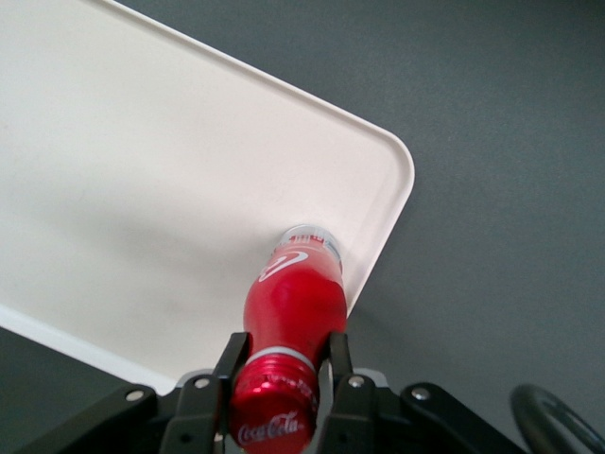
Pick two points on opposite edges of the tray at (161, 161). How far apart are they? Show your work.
True size ≈ 27.2 cm
Opposite edges: (84, 361), (227, 56)
Size in pixels = √((227 − 84)² + (361 − 56)²) = 337 px
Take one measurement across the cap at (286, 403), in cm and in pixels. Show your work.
True size ≈ 2.8 cm
Opposite edges: (230, 403), (317, 403)
Size in pixels = 317 − 230 = 87 px
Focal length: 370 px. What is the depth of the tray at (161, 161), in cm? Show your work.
Distance from the camera = focal length × true size ÷ size in pixels = 370 × 27.2 ÷ 337 = 29.9 cm
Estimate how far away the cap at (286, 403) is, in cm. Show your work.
Distance from the camera = focal length × true size ÷ size in pixels = 370 × 2.8 ÷ 87 = 11.9 cm
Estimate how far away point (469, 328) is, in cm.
29.8
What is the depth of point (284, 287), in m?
0.164
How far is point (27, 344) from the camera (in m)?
0.300
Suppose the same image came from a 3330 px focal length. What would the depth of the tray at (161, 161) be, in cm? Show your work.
Distance from the camera = focal length × true size ÷ size in pixels = 3330 × 27.2 ÷ 337 = 268.8 cm
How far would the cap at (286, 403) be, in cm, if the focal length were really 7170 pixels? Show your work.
Distance from the camera = focal length × true size ÷ size in pixels = 7170 × 2.8 ÷ 87 = 230.8 cm
